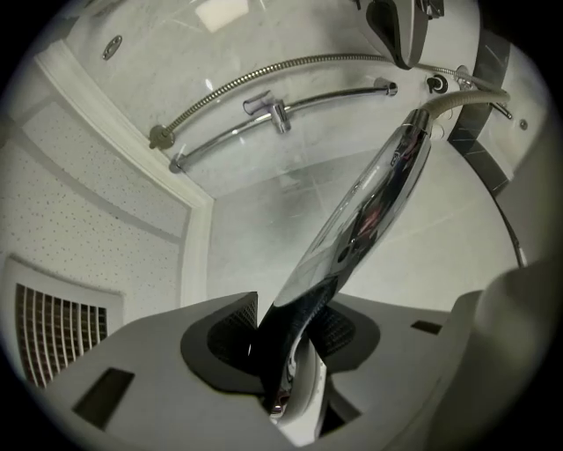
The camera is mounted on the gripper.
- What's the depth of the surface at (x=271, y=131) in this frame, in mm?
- 326 millimeters
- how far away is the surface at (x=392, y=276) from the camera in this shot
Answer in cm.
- 24.3 centimeters
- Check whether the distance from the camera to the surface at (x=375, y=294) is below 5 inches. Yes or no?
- no
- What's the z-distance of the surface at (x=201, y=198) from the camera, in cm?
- 47.9 centimeters
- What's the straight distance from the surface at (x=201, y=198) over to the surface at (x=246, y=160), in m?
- 0.239 meters
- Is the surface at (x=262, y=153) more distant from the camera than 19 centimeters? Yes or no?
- yes
